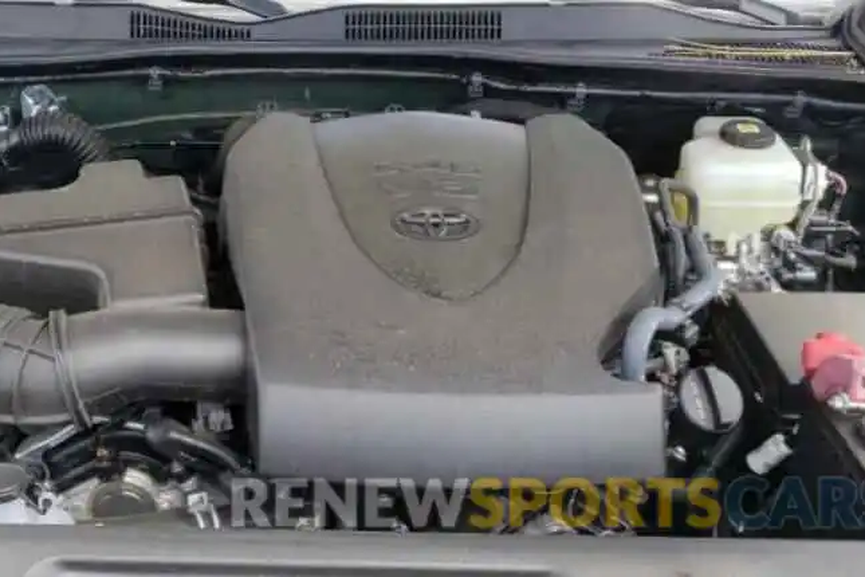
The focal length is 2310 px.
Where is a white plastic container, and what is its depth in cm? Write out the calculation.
Pixel: (742, 176)
Edge pixels: (695, 130), (786, 222)
Span in pixels = √((786 - 695)² + (222 - 130)²) = 129 px
Actual span ≈ 13.5 cm
Distance from the camera = focal length · actual span / span in pixels = 2310 · 13.5 / 129 = 241.7 cm
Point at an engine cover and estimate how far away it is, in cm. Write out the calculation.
Pixel: (443, 298)
Edge pixels: (227, 226), (659, 391)
Span in pixels = √((659 - 227)² + (391 - 226)²) = 462 px
Actual span ≈ 40.0 cm
Distance from the camera = focal length · actual span / span in pixels = 2310 · 40.0 / 462 = 200.0 cm
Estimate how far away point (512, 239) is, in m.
2.069
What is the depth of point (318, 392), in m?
1.892
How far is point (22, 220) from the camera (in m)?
2.165
